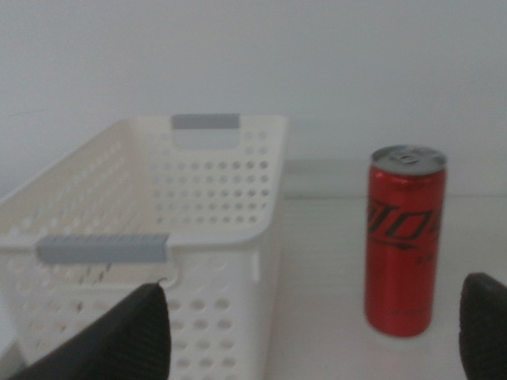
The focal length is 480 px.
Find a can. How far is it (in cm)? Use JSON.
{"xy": [406, 243], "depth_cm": 34.1}
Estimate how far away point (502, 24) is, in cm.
54.6
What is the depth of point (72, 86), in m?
0.60
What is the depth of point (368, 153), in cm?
62.5
